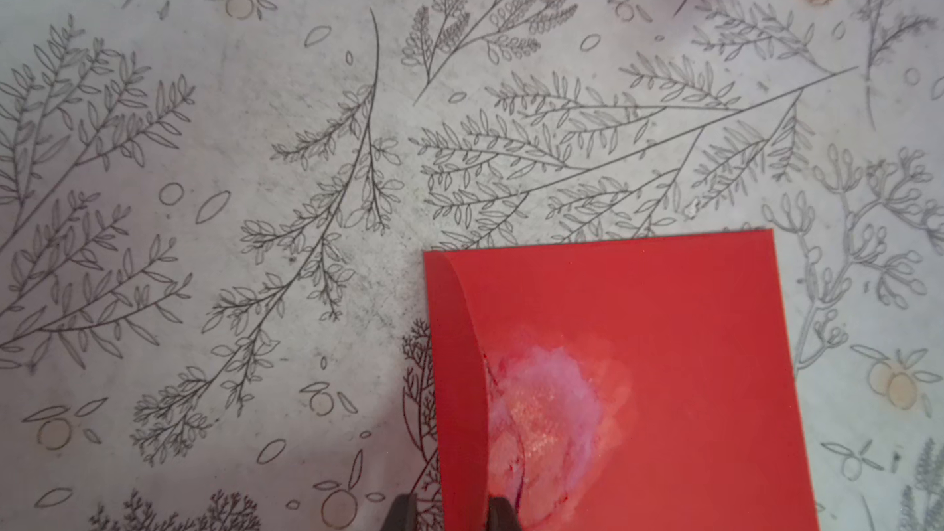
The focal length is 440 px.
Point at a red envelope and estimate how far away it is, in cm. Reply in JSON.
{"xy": [619, 395], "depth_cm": 11.9}
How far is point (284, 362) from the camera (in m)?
0.117
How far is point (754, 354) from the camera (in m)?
0.128
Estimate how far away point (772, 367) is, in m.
0.129
